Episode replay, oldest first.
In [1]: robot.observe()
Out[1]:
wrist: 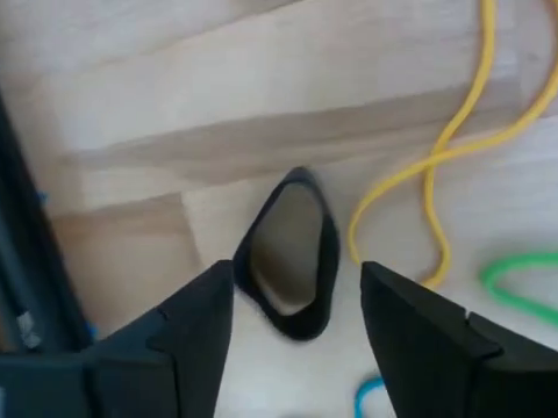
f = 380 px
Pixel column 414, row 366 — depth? 8 cm.
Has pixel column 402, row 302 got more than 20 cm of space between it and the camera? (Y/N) N.
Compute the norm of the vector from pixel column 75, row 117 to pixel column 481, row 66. Estimated: 13 cm.
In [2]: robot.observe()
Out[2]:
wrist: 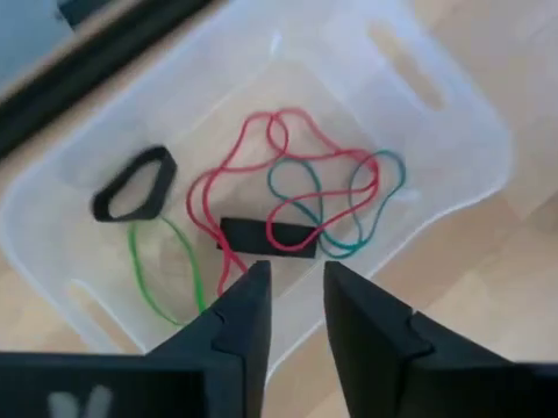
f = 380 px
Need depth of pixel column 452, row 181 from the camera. 26 cm from the camera.
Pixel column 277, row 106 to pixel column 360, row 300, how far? Looks like 18 cm.
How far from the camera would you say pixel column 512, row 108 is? Pixel column 512, row 108 sits about 27 cm away.
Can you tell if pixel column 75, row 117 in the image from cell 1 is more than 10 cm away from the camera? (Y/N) Y.
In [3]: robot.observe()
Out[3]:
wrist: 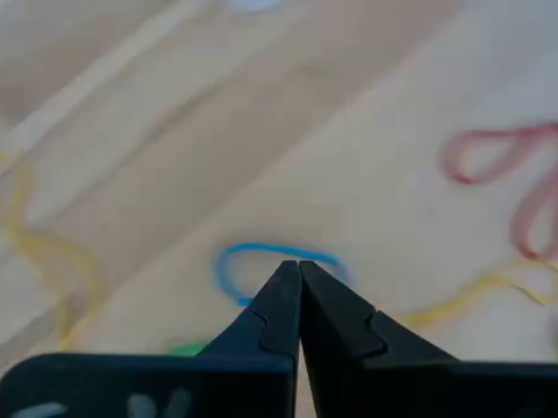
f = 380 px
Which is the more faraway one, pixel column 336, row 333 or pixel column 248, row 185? Looks like pixel column 248, row 185.
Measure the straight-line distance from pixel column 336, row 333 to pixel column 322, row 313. Around 1 cm.
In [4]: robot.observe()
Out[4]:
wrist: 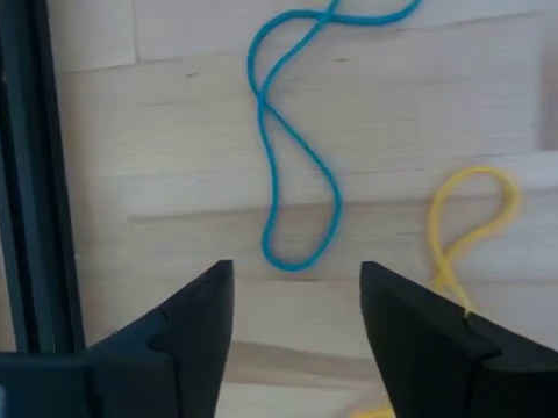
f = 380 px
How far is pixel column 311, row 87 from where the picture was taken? The camera is 14 cm from pixel column 311, row 87.
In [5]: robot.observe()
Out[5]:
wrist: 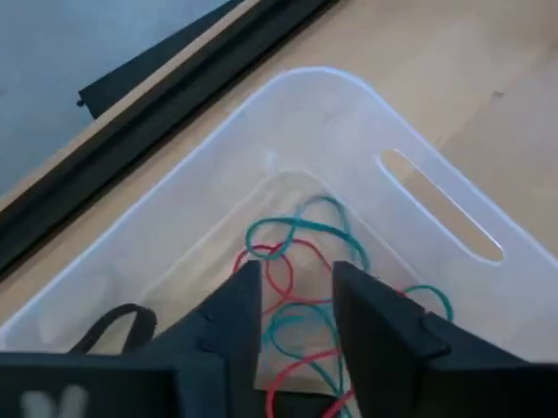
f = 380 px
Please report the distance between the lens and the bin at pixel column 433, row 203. Close to 20 cm.
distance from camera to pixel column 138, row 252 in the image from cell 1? The depth is 14 cm.
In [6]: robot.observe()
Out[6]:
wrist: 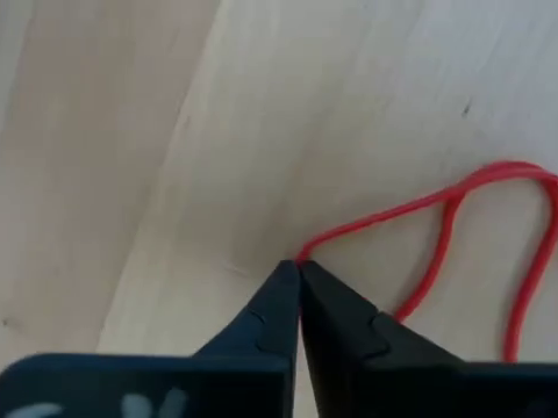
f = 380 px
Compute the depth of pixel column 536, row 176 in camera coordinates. About 9 cm.
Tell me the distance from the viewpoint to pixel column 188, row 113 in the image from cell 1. Looks like 12 cm.
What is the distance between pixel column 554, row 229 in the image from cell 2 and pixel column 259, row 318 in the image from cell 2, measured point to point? Straight line: 27 cm.
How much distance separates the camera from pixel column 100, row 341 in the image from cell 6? Roughly 11 cm from the viewpoint.
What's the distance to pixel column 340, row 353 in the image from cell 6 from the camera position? 7 cm, roughly.
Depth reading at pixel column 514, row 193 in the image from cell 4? That's 14 cm.
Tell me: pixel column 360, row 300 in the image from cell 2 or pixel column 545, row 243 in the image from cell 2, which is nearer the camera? That's pixel column 360, row 300 in the image from cell 2.
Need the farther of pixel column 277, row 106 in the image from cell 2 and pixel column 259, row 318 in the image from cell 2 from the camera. The farther one is pixel column 277, row 106 in the image from cell 2.
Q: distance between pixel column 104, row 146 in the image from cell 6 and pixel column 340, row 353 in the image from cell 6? Around 8 cm, point to point.
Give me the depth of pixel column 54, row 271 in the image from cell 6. About 10 cm from the camera.
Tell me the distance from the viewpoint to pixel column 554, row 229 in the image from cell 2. I'd say 27 cm.
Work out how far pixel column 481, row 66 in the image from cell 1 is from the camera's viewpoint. 11 cm, roughly.
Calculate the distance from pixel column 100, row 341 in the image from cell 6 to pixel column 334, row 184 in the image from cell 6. ~8 cm
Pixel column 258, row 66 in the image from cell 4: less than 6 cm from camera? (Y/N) N.
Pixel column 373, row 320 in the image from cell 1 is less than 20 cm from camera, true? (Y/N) Y.
